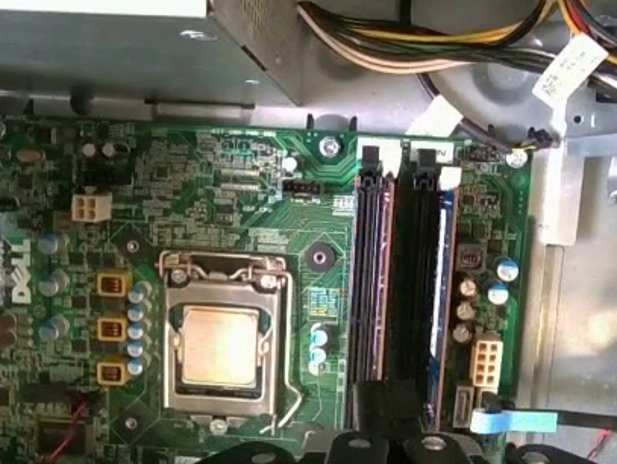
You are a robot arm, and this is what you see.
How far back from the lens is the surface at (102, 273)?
0.237 meters.
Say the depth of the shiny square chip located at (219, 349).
0.239 meters.
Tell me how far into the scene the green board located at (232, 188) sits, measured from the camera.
0.237 meters.
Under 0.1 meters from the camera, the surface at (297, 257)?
No.
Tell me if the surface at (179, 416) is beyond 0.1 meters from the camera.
Yes.
